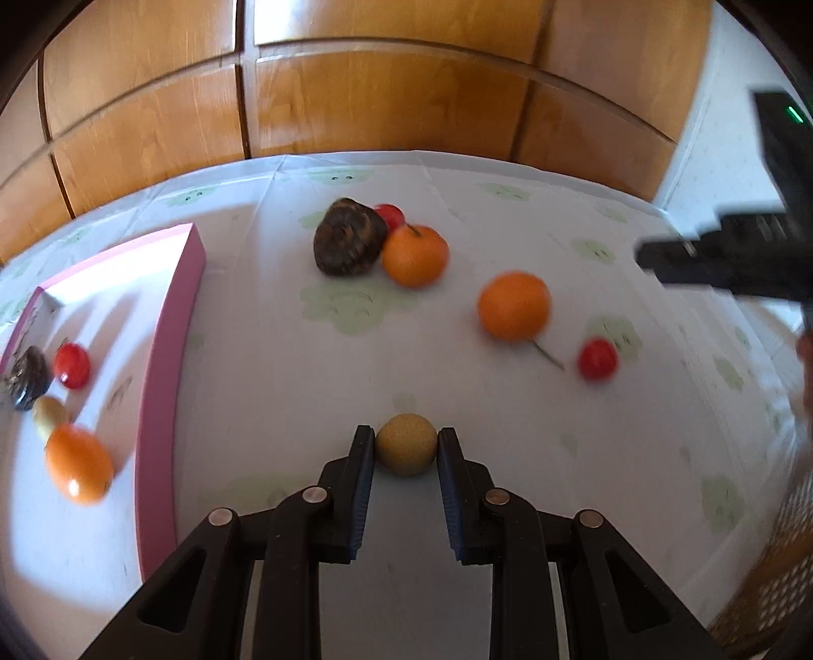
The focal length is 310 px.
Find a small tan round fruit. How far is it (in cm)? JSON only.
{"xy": [407, 438], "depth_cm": 11.0}
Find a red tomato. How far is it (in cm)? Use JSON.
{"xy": [599, 356], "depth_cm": 14.9}
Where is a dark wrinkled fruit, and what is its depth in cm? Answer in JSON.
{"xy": [351, 234], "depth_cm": 17.6}
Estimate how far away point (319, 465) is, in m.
0.119
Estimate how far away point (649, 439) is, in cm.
13.9
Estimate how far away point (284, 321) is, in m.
0.163
